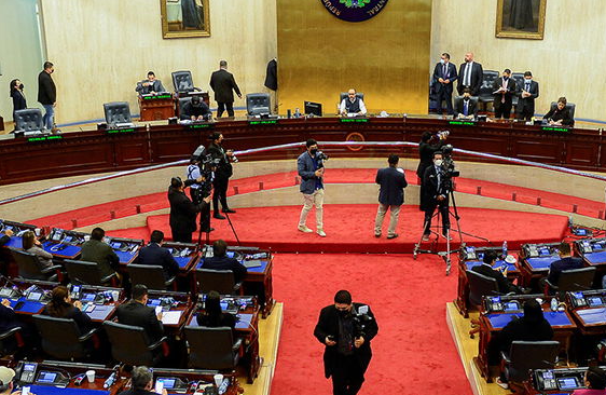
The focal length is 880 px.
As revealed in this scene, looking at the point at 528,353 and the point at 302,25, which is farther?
the point at 302,25

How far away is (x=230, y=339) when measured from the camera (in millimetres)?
8897

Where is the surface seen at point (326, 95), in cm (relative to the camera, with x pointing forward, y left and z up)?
(2062, -55, 233)

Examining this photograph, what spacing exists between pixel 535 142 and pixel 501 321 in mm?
8428

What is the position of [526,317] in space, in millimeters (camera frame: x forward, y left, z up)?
(8614, -2228, -1195)

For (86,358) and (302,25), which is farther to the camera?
(302,25)

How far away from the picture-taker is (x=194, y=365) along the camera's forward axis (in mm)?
9123

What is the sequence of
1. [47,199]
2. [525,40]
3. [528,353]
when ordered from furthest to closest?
[525,40]
[47,199]
[528,353]

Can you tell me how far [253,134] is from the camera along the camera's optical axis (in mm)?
17600

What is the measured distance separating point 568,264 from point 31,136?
388 inches

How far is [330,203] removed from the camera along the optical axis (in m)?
16.5

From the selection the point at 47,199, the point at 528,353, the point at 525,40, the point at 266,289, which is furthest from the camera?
the point at 525,40

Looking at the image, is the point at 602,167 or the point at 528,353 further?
the point at 602,167

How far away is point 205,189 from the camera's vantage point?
13369 mm

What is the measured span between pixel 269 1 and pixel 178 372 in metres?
14.1

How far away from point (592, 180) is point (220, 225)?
6.98m

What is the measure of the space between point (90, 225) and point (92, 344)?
20.2 feet

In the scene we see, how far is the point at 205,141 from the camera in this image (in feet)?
56.3

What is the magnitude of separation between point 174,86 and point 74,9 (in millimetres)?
2591

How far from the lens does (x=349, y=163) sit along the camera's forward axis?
57.5ft

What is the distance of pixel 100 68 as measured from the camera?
19.9 metres

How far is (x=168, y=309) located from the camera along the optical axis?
9729mm

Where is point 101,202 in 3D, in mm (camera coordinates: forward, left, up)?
(16592, 3668, -109)
